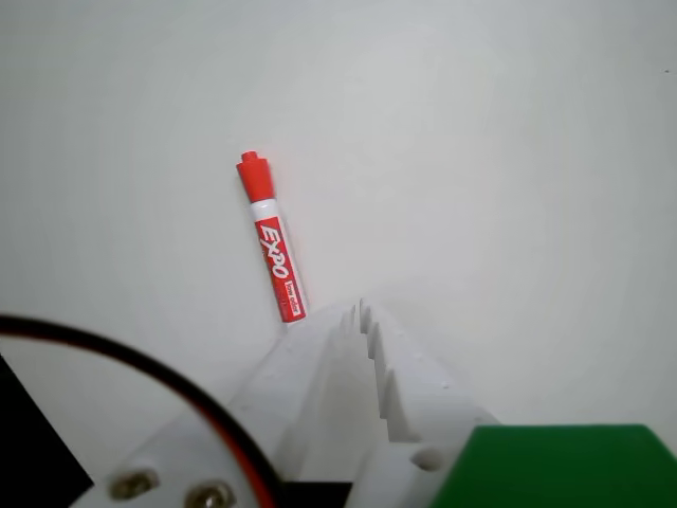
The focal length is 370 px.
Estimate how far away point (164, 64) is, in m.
0.210
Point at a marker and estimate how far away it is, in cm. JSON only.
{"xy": [255, 169], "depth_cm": 19.5}
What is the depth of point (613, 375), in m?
0.216
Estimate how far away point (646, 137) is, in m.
0.194
